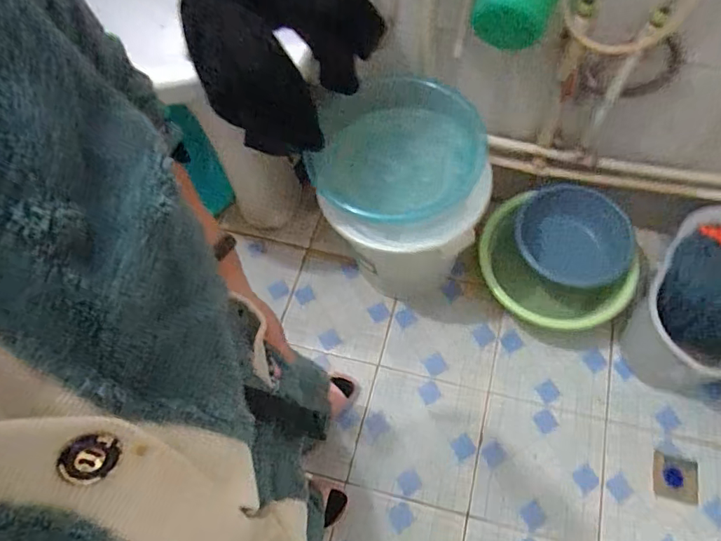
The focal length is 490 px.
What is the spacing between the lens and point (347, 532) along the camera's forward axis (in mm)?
1136

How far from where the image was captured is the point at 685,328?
3.659ft

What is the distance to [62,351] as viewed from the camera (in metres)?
0.193

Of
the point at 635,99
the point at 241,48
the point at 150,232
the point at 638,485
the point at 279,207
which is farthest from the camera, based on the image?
the point at 279,207

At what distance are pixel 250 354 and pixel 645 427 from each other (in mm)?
1150

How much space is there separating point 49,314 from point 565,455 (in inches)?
47.54

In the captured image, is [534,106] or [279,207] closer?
[534,106]

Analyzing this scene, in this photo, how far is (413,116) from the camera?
1054 mm

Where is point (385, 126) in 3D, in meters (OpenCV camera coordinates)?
(0.058, -0.317, 1.074)

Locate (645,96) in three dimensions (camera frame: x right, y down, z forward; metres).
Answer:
(0.604, -0.368, 0.992)

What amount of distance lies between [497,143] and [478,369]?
577 millimetres

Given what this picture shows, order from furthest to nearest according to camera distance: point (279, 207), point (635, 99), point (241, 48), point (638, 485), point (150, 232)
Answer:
point (279, 207), point (638, 485), point (635, 99), point (241, 48), point (150, 232)

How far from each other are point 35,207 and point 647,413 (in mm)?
1340

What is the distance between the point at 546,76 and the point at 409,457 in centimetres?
92.0

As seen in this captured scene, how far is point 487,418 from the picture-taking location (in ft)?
3.954

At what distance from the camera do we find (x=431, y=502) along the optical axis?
1.144 meters

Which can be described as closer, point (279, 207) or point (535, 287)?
point (535, 287)

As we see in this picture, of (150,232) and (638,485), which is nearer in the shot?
(150,232)

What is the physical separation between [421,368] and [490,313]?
0.235 meters

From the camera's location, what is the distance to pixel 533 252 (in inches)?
48.14

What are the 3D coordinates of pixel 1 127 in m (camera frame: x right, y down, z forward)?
(-0.135, -0.054, 0.196)

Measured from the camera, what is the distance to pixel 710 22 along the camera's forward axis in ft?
2.826

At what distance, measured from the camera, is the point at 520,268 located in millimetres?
1234
